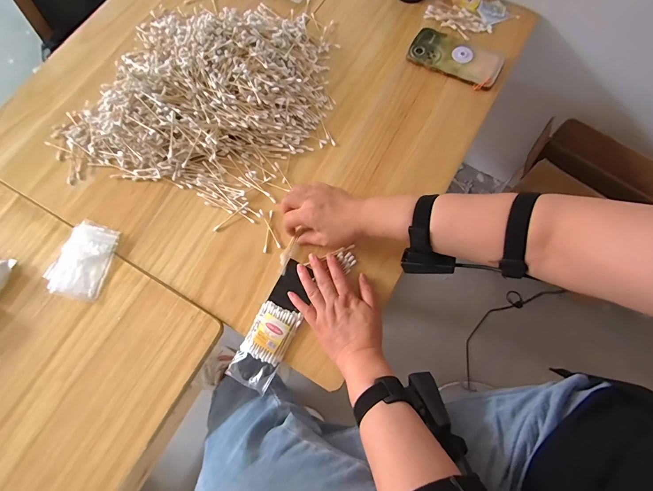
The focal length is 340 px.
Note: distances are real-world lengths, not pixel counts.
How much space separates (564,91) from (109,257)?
2.889 feet

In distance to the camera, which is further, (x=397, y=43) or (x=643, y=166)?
(x=643, y=166)

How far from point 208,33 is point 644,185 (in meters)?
0.930

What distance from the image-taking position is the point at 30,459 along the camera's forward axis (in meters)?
0.457

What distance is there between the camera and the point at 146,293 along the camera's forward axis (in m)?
0.516

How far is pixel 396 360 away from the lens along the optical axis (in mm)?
939

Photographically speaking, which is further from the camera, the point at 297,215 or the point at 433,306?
the point at 433,306

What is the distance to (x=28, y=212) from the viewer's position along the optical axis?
0.568 meters

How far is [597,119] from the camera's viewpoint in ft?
2.286

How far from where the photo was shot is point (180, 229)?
0.552 m

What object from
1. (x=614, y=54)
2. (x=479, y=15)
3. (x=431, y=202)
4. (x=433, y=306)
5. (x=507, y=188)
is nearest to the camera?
(x=431, y=202)

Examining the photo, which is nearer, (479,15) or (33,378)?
(33,378)

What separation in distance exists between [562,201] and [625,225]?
6.2 centimetres

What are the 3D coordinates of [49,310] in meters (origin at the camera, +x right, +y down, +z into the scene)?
(-0.418, 0.098, 0.514)

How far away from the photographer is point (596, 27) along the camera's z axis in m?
0.571

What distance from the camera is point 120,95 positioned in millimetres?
549

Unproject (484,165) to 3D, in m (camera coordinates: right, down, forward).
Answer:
(0.499, -0.253, 1.074)

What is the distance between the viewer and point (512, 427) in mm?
389

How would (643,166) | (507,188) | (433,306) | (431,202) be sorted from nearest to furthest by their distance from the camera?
(431,202) < (643,166) < (433,306) < (507,188)

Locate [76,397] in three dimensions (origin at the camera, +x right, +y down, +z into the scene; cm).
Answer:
(-35.0, 21.2, 47.7)

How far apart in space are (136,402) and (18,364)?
0.190 meters

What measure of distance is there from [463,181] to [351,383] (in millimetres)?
907

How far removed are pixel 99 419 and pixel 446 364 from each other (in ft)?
2.608
